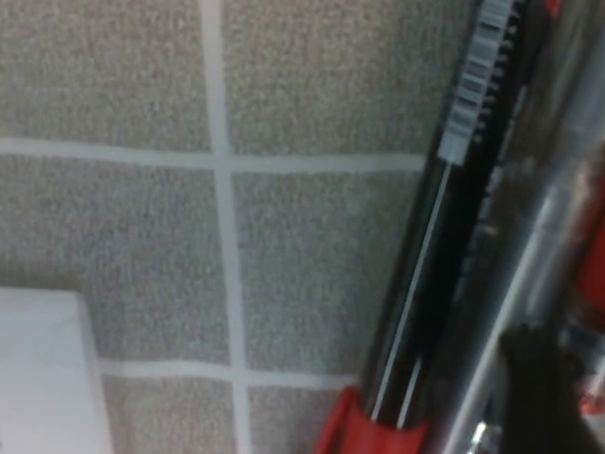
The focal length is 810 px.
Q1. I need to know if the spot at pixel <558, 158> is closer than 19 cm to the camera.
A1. Yes

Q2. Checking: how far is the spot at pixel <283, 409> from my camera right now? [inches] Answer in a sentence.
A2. The distance between the lens and the spot at pixel <283, 409> is 5.8 in.

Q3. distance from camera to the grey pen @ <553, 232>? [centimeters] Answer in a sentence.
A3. Along the camera's viewing axis, the grey pen @ <553, 232> is 11.0 cm out.

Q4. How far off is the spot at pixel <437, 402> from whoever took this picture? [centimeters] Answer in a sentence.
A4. In this image, the depth of the spot at pixel <437, 402> is roughly 12.6 cm.

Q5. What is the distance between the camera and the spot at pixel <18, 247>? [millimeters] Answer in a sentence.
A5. Relative to the camera, the spot at pixel <18, 247> sits at a depth of 143 mm.

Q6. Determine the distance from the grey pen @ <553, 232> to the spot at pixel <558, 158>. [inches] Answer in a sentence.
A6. As the crow flies, the grey pen @ <553, 232> to the spot at pixel <558, 158> is 0.4 in.

